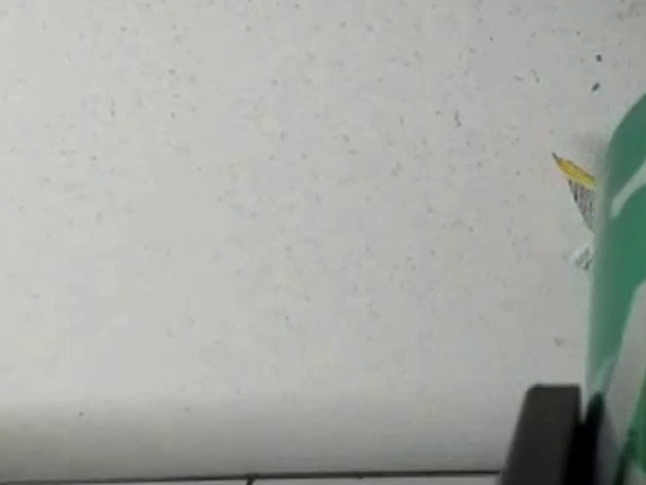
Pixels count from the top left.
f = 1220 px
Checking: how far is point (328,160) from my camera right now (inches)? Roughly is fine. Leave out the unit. 28
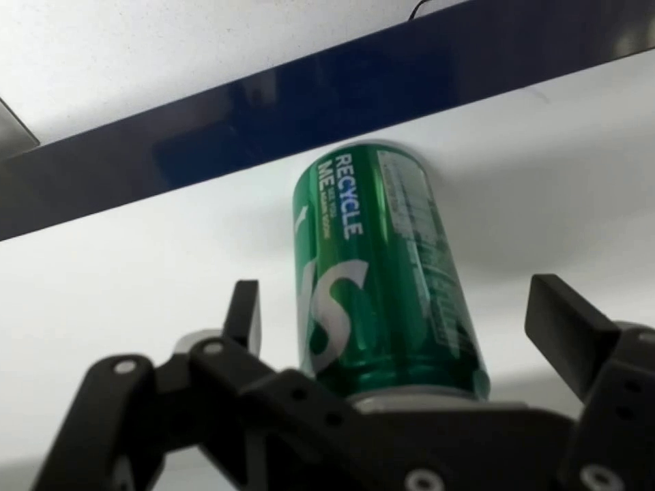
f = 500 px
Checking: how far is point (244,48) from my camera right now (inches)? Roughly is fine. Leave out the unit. 33
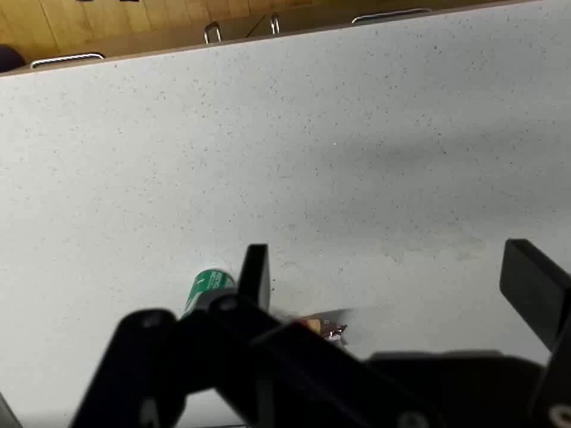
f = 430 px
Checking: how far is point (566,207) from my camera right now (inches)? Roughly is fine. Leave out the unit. 21
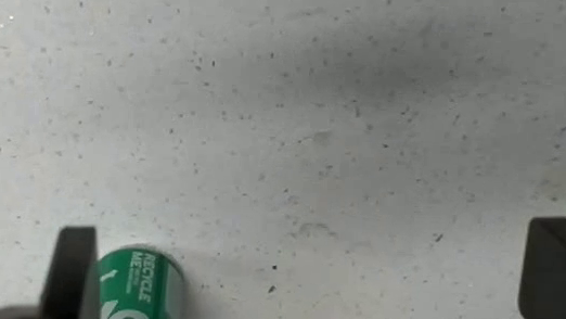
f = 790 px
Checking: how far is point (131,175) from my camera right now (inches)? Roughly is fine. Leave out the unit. 17
